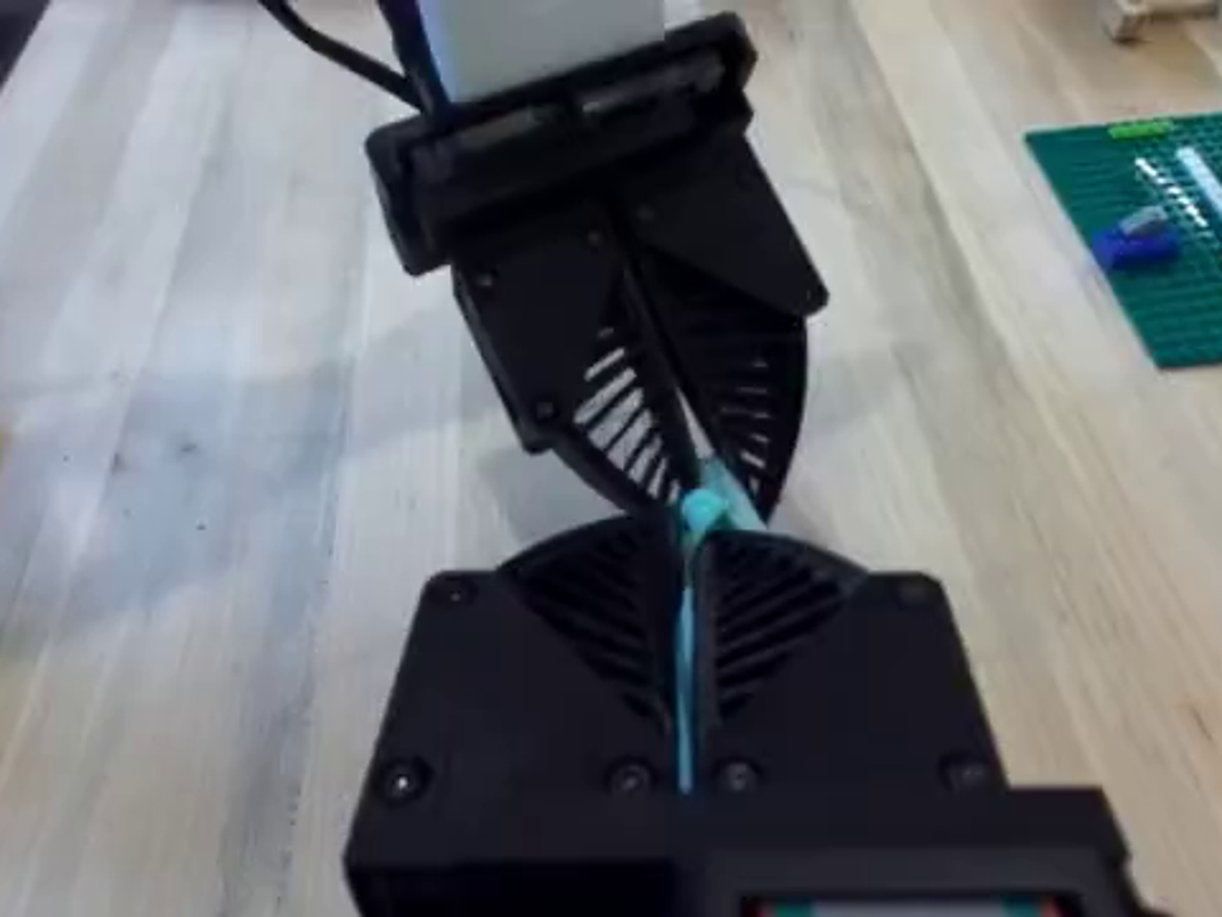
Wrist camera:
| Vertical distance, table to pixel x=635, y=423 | 0.09m |
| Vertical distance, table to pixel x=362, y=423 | 0.00m |
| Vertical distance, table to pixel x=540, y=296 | 0.13m |
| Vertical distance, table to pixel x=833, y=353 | 0.00m |
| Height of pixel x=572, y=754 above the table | 0.20m |
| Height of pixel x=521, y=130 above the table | 0.16m |
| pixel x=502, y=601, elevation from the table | 0.19m |
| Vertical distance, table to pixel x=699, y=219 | 0.13m |
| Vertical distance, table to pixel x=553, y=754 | 0.20m |
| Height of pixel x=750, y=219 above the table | 0.13m |
